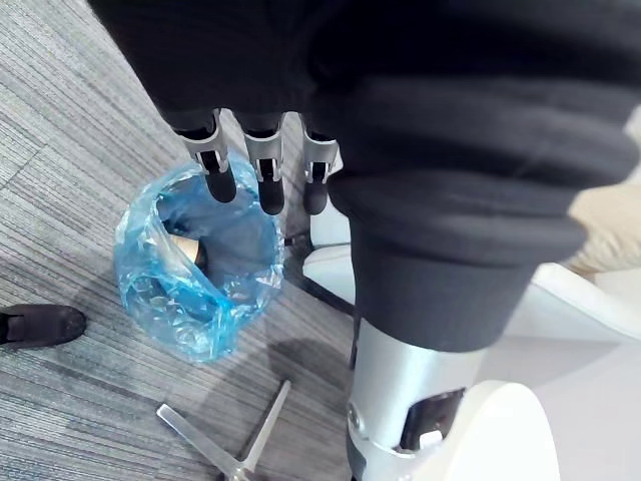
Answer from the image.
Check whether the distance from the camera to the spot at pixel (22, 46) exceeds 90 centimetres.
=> no
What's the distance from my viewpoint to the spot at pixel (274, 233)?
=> That's 52 centimetres.
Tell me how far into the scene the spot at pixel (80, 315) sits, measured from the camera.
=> It's 52 centimetres away.
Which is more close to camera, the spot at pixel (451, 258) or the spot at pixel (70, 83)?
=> I'd say the spot at pixel (451, 258).
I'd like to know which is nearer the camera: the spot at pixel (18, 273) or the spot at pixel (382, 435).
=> The spot at pixel (382, 435) is closest.
